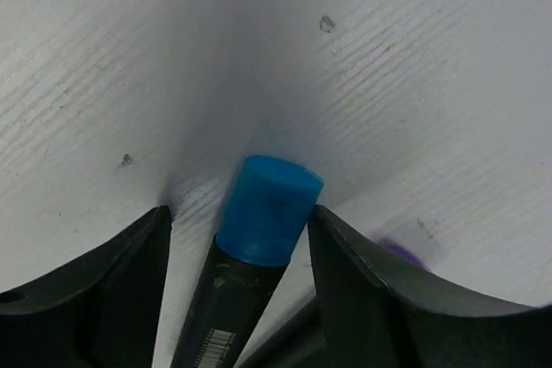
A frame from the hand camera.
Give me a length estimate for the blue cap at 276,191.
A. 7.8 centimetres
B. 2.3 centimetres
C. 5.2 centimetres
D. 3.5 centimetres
D
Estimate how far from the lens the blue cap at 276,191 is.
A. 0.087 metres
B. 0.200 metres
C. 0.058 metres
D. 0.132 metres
D
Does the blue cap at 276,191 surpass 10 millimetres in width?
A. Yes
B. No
A
